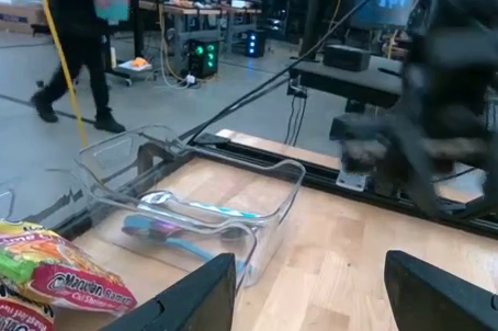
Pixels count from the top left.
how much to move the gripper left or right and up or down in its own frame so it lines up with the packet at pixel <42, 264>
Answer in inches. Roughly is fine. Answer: Left: 7 inches / down: 3 inches
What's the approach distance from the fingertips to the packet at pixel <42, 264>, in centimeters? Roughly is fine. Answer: 13 centimeters
